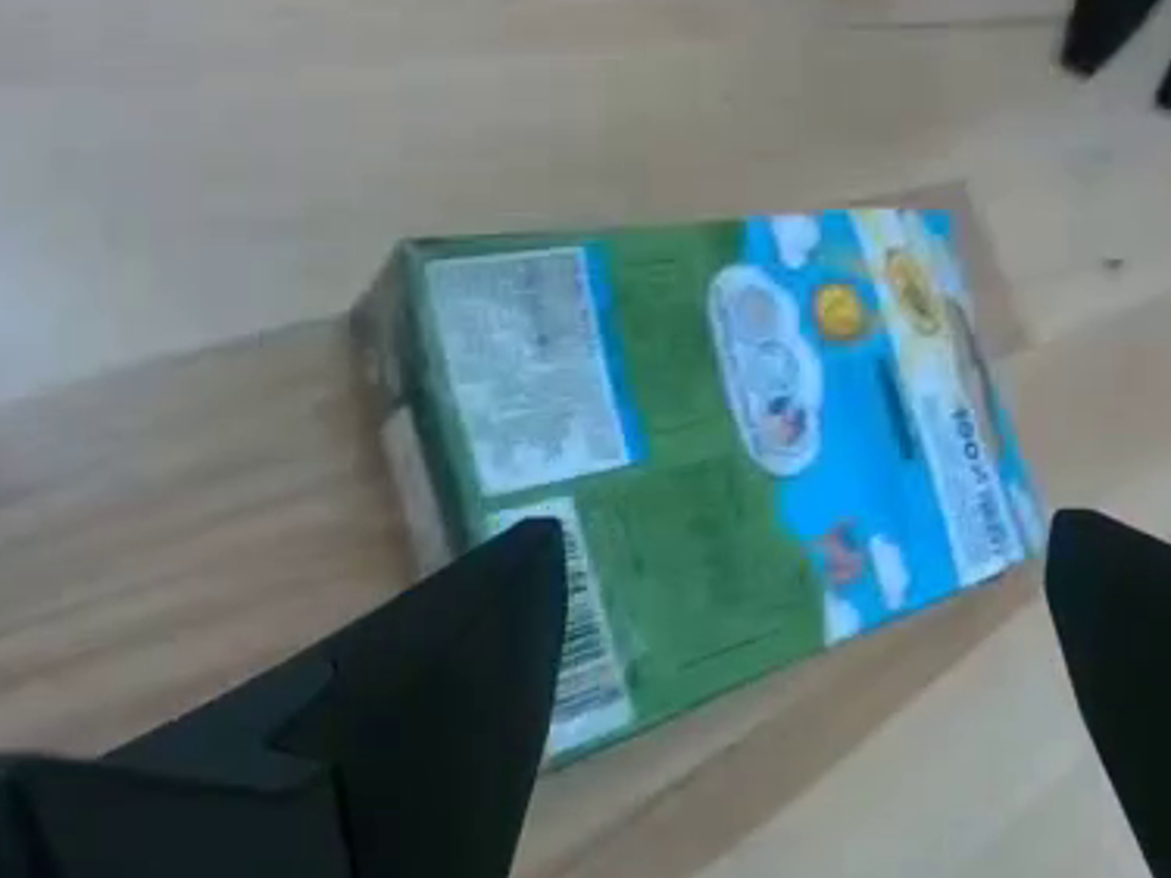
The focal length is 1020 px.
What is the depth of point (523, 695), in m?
0.09
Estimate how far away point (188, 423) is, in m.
0.14
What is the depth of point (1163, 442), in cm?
27.3
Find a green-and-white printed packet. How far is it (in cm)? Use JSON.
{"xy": [701, 448], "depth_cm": 15.0}
